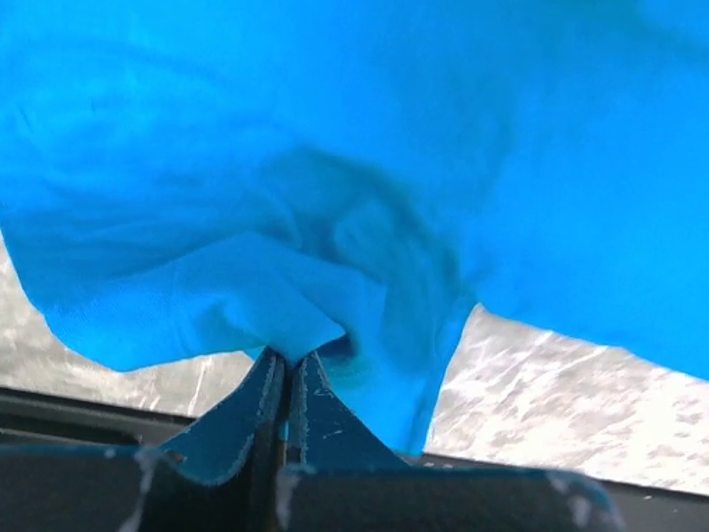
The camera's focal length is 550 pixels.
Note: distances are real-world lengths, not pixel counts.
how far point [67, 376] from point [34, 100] 0.123 m
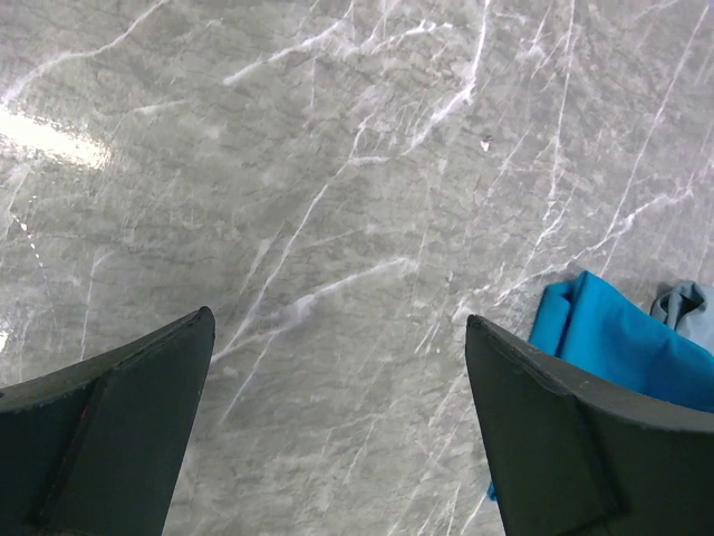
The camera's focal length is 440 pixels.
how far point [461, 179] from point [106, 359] 0.273 m
